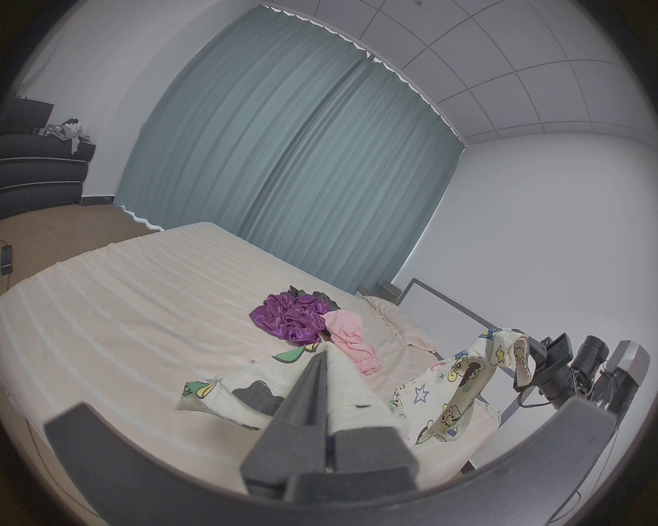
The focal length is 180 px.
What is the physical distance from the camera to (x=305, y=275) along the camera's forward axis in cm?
139.0

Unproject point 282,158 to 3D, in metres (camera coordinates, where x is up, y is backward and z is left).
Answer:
(0.945, -1.443, 0.408)

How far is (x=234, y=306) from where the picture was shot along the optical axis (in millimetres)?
547

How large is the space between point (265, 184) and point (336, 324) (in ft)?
4.551

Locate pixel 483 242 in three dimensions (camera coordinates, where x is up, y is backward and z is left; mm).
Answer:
(173, -1248, -1368)

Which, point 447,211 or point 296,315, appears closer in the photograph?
point 296,315

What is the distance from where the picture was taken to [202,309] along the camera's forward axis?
1.432 ft

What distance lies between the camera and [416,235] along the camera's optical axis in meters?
2.017

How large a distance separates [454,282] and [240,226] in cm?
201.2

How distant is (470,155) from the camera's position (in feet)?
5.568

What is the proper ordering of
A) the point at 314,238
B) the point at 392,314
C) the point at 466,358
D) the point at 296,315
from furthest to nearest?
the point at 314,238 → the point at 392,314 → the point at 296,315 → the point at 466,358

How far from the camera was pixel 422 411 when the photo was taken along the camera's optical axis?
0.139m

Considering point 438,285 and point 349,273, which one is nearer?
point 438,285

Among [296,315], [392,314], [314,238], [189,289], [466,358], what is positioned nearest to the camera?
[466,358]

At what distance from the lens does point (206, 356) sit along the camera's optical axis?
1.030 ft

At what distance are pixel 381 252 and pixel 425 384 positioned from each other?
188.2cm

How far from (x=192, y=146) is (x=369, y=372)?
7.028 feet

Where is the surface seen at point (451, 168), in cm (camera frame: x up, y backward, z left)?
(123.2, -186.2, -161.0)

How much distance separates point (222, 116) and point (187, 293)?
1.706 metres

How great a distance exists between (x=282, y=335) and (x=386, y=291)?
162.8cm

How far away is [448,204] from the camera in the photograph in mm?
1811

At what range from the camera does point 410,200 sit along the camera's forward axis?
6.089ft

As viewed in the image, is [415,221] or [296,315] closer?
[296,315]
